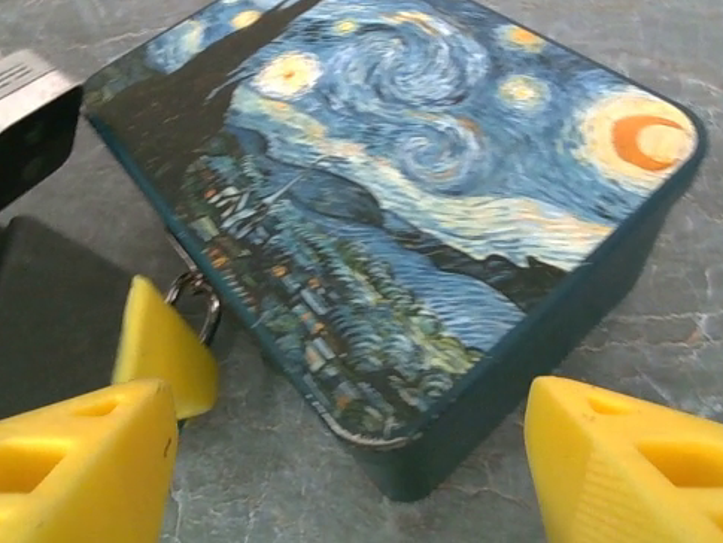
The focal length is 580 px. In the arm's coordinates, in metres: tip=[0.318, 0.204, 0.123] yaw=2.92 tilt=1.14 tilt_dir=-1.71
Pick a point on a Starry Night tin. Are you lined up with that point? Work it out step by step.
Starry Night tin: pixel (418, 184)
Spot straight below the gripper: (380, 459)
Error right in the image ≈ 0.013 m
Error up in the image ≈ 0.070 m
Image right, in the arm's axes = (cos(yaw), sin(yaw)) = (cos(2.92), sin(2.92)) = (-0.976, 0.220)
Image up, in the arm's axes = (-sin(yaw), cos(yaw)) = (-0.220, -0.976)
Move = error right · image right + error up · image up = 0.013 · (-0.976, 0.220) + 0.070 · (-0.220, -0.976) = (-0.028, -0.065) m
Goal = tip + move = (0.318, 0.204) + (-0.028, -0.065) = (0.290, 0.139) m
Length of the move = √((-0.028)² + (-0.065)²) = 0.071 m
Lined up (within 0.02 m)? 0.071 ≥ 0.02, so no
